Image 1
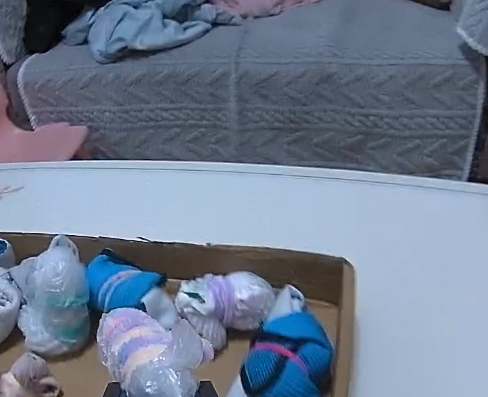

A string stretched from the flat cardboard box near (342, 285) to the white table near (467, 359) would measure 103 millimeters.
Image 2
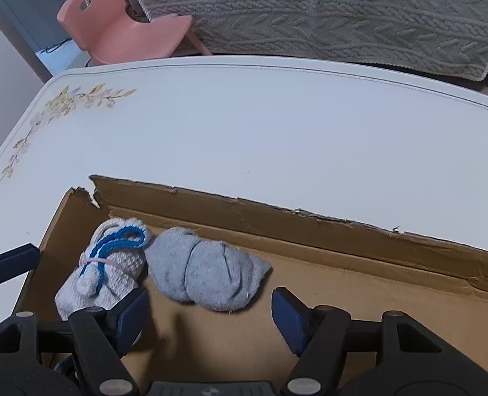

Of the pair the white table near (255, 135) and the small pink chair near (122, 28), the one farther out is the small pink chair.
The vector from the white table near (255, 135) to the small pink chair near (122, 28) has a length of 905 millimeters.
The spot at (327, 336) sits 77 millimeters from the camera.
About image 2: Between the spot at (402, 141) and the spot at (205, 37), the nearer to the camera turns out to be the spot at (402, 141).
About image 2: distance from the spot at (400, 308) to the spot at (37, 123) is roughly 468 millimeters
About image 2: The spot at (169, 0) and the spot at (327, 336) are 1094 millimeters apart.
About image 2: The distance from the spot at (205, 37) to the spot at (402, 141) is 930 millimeters.
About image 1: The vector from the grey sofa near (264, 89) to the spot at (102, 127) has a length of 421 millimeters.
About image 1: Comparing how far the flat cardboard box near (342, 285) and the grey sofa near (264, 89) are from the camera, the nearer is the flat cardboard box.
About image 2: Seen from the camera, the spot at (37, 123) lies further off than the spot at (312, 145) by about 122 millimeters.
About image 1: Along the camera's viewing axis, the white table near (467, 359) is 301 millimeters out.
